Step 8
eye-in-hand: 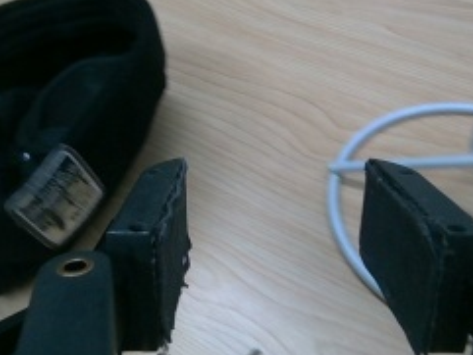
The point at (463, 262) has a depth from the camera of 0.069 meters.
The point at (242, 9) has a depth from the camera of 0.357 meters.
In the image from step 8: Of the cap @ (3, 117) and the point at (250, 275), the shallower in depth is the point at (250, 275).
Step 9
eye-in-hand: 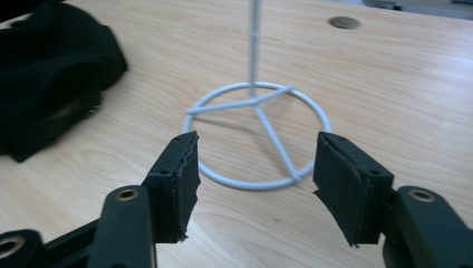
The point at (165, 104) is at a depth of 0.262 meters.
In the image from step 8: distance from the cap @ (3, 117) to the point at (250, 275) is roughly 0.178 meters
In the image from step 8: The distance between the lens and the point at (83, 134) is 0.191 meters.
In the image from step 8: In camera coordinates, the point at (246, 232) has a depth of 0.215 meters.
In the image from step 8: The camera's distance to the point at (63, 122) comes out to 0.238 meters.
